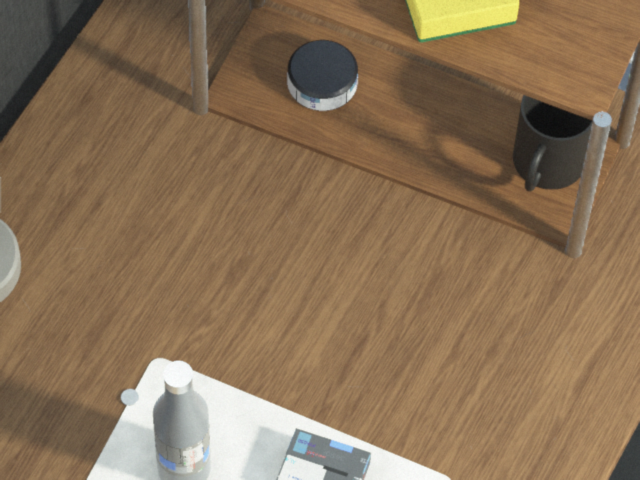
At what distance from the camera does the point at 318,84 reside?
2989 millimetres

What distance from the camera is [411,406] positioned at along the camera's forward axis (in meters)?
2.83

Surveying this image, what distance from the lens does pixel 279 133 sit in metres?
3.00

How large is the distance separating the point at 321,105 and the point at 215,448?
459mm

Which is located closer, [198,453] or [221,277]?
[198,453]

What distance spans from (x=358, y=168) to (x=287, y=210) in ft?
0.34

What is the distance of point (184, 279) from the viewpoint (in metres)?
2.90

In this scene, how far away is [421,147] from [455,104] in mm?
75

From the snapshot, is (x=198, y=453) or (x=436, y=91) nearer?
(x=198, y=453)

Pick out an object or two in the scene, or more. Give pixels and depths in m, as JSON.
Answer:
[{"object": "mug", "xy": [549, 145], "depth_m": 2.880}, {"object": "coin", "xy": [130, 397], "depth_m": 2.823}]

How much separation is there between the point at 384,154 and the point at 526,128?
0.19 m

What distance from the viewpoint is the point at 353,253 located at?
292.5cm

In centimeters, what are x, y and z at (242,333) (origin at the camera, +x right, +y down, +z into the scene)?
(-8.9, 10.7, 287.0)

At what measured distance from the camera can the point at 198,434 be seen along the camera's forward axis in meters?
2.66

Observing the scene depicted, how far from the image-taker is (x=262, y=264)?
2.92m

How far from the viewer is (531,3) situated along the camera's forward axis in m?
2.75

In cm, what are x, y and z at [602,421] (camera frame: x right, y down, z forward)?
(31.9, 20.5, 282.4)

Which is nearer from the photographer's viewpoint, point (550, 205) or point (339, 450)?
point (339, 450)
